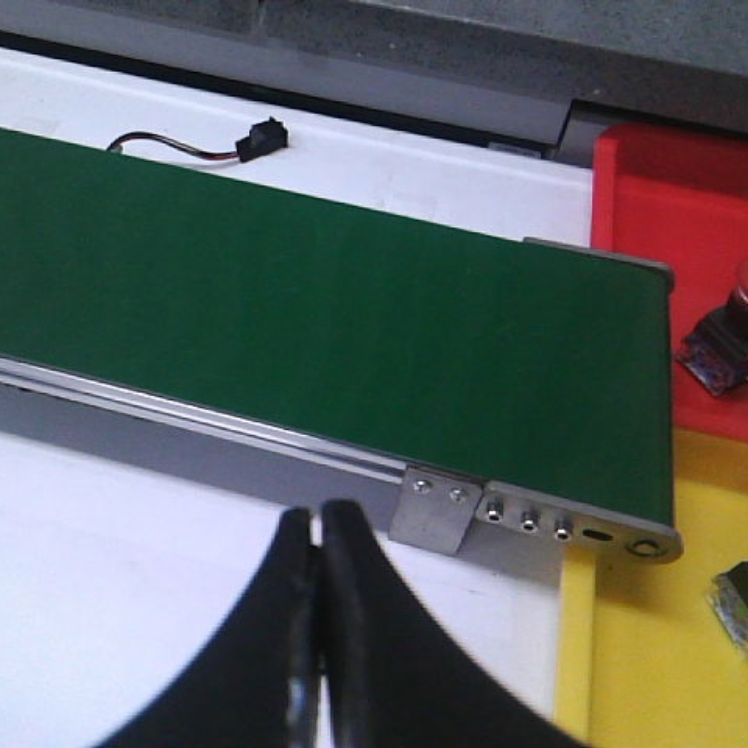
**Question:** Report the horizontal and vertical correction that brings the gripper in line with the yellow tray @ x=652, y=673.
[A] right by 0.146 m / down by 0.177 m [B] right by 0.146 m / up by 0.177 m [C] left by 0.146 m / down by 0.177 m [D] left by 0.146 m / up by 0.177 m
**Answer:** A

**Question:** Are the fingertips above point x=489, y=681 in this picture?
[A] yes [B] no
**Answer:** A

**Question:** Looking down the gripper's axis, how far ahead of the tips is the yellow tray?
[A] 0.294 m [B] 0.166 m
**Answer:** B

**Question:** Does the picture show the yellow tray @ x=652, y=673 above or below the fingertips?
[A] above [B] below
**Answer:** B

